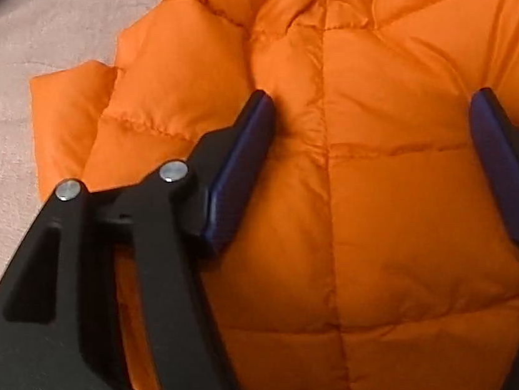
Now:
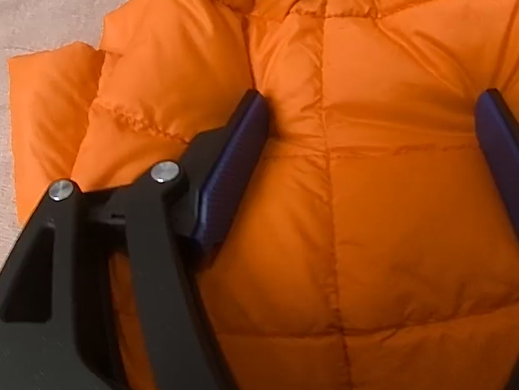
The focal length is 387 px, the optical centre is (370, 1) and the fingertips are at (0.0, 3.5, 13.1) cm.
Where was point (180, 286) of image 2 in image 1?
[186, 284]
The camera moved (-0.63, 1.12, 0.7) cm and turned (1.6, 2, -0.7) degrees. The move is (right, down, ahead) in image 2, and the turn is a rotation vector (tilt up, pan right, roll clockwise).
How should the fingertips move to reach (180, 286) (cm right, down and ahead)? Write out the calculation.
In image 1: (186, 284)
Lens distortion: too large to triangulate
Depth by eye ≈ 4.5 cm
Right of the camera ≈ -3.2 cm
Down from the camera ≈ 4.8 cm
From the fingertips = (right, down, depth) - fingertips = (-3.2, 4.8, 4.5) - (0.0, 3.5, 13.1) = (-3.2, 1.3, -8.6) cm
Between the fingers? no
